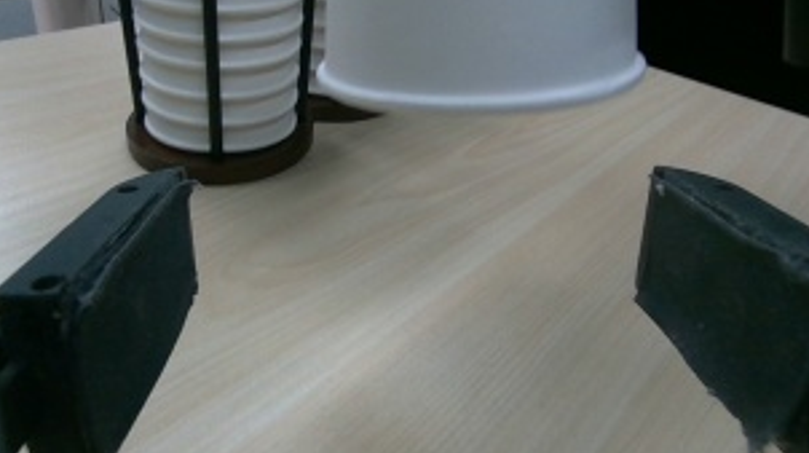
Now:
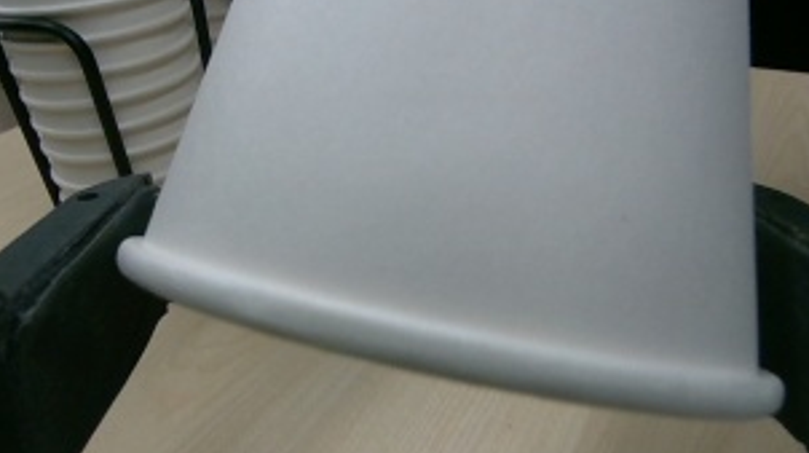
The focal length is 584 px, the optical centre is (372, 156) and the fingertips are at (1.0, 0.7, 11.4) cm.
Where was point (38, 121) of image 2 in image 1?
[142, 16]
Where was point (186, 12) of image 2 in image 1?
out of view
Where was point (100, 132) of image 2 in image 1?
[200, 39]
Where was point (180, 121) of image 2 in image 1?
[276, 47]
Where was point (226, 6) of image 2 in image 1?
out of view
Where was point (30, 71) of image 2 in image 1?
out of view
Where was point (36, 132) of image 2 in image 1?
[134, 27]
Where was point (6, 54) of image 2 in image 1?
out of view
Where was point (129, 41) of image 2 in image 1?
out of view
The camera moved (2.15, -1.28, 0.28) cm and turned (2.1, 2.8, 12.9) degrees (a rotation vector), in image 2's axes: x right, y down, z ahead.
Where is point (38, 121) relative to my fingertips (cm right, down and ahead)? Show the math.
In image 1: (142, 16)
Lens distortion: small
With the camera's turn undone = (142, 16) rotated by (-2.1, -2.8, -12.9) degrees = (87, 94)
Disparity in x = 87 - 38 = 49 px
Pixels from centre = 87 - 372 = -285 px
Depth = (focal length * move right - pixels from centre * move ahead) / disparity = (584 * 2.15 - (-285) * 0.28) / 49 = (1255.6 - (-79.8)) / 49 = 1335.4 / 49 = 27.3 cm
Right of the camera: about -15.8 cm
Down from the camera: about -1.6 cm
Offset = (right, down, depth) - fingertips = (-15.8, -1.6, 27.3) - (1.0, 0.7, 11.4) = (-16.8, -2.3, 15.9) cm
Between the fingers? no
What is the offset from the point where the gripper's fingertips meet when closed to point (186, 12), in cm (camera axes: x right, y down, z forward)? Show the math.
In image 1: out of view, so can't triangulate
Depth by eye: about 28.3 cm
Right of the camera = (x - centre x) * depth / focal length = (186 - 372) * 28.3 / 584 = -9.0 cm
Down from the camera = (y - centre y) * depth / focal length = (12 - 156) * 28.3 / 584 = -7.0 cm
Offset = (right, down, depth) - fingertips = (-9.0, -7.0, 28.3) - (1.0, 0.7, 11.4) = (-10.0, -7.7, 16.9) cm
Between the fingers? no
